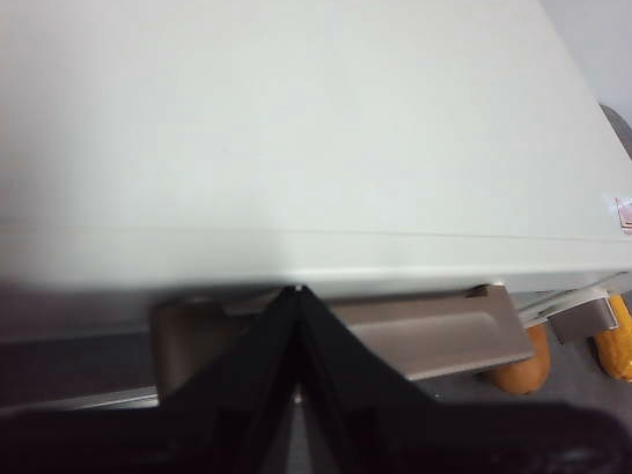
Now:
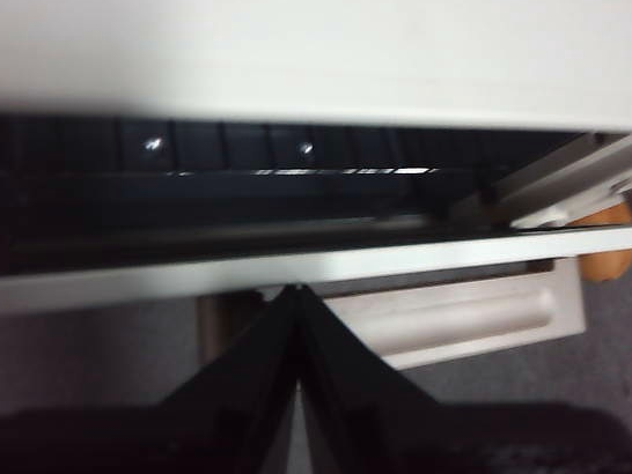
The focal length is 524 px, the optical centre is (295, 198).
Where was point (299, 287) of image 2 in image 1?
on the gripper
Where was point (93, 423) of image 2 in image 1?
on the gripper
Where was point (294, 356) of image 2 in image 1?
on the gripper
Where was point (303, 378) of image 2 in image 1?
on the gripper
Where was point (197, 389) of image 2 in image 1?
on the gripper
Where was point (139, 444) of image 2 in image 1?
on the gripper
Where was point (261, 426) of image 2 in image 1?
on the gripper
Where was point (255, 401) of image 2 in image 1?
on the gripper
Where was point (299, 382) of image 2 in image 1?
on the gripper
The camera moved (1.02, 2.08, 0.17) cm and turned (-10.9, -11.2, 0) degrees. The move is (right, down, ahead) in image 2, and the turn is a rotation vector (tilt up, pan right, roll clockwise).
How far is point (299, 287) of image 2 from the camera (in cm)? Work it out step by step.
Same point in image 1: it moves with the camera, so can't triangulate
Estimated depth ~ 12.9 cm
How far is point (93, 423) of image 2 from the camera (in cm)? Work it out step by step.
Same point in image 1: it moves with the camera, so can't triangulate
Estimated depth ~ 5.6 cm
